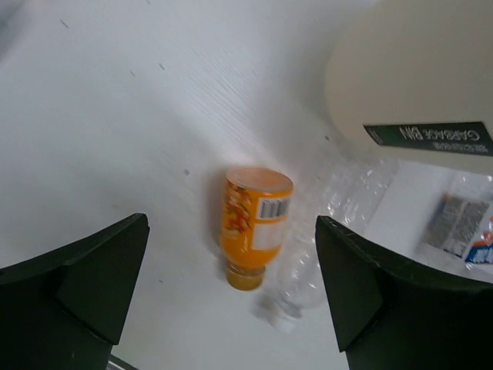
fingertip-to-orange bottle seen at (257,192) lateral offset:
1.9 centimeters to the right.
the orange bottle seen at (257,192) forward distance from tips along the tool axis:
7.7 centimeters.
